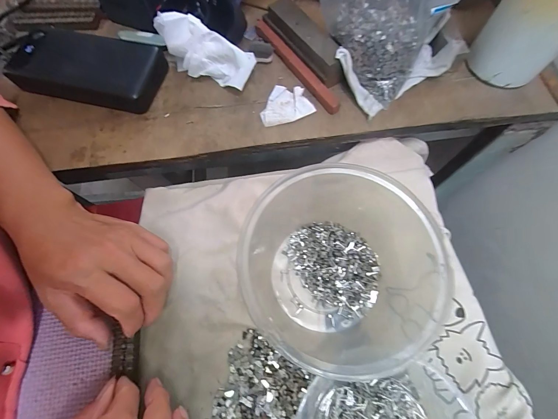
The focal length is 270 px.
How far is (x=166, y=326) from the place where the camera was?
0.238 m

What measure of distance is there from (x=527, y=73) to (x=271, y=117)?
0.254 metres

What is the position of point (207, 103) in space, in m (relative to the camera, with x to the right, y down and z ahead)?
(-0.076, -0.113, 0.292)

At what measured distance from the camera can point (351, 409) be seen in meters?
0.207

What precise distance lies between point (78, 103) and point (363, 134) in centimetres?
30.4

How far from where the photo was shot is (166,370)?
22.4 centimetres

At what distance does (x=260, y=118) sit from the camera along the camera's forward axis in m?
0.281

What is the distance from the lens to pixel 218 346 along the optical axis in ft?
0.754

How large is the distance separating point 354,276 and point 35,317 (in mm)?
282

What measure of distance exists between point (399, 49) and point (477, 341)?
266mm

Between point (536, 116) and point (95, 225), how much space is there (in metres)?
0.427

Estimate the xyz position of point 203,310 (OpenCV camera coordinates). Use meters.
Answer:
(-0.067, 0.088, 0.241)

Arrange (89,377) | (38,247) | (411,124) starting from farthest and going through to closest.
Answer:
1. (411,124)
2. (89,377)
3. (38,247)

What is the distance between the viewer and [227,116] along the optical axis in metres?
0.286

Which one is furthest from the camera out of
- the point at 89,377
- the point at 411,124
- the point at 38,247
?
the point at 411,124

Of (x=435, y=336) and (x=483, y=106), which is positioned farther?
(x=483, y=106)

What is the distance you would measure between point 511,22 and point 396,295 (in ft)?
0.870

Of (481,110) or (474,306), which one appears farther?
(481,110)

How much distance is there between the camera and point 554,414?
1.185ft

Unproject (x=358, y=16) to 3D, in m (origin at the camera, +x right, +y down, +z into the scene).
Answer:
(0.083, -0.201, 0.286)

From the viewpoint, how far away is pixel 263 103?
0.288 metres

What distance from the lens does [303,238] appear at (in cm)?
26.6

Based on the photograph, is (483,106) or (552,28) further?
(483,106)
